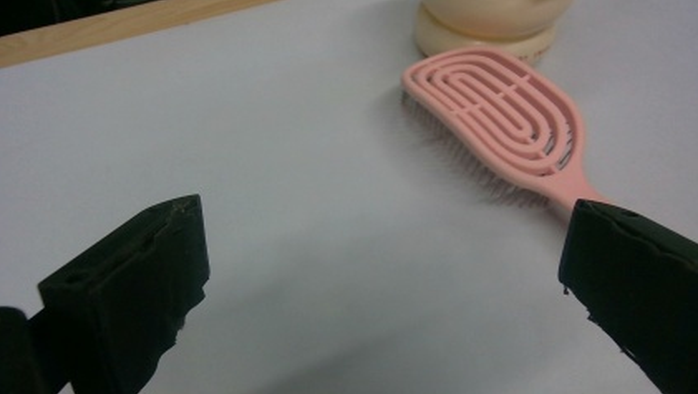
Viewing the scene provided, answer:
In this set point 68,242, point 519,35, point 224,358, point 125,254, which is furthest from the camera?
point 519,35

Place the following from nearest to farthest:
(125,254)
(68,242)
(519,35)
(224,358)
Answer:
(125,254) < (224,358) < (68,242) < (519,35)

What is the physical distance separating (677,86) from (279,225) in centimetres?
29.1

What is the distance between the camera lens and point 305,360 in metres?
0.17

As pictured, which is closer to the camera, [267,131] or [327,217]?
[327,217]

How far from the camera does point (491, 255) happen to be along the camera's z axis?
0.622ft

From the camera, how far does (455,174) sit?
0.22m

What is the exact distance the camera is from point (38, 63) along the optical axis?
0.978 feet

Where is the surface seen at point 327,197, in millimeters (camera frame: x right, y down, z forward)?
(-13, 1, 214)

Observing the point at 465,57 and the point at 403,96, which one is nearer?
the point at 465,57

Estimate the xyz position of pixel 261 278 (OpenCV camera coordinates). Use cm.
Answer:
(-4.6, 4.3, 18.8)

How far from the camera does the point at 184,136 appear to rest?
24.6 cm

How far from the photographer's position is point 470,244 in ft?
0.64

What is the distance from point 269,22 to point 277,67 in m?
0.06

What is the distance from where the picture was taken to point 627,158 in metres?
0.22

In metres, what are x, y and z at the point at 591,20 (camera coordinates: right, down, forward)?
(0.202, -0.148, 0.298)

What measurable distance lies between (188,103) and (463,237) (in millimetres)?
213

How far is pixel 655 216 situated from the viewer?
0.20 metres

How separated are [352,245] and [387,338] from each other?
0.167 feet

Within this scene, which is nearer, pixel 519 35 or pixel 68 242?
pixel 68 242

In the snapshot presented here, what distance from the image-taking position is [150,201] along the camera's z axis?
0.715 ft

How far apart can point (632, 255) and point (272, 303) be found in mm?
152

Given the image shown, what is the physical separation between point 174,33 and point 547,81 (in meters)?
0.30
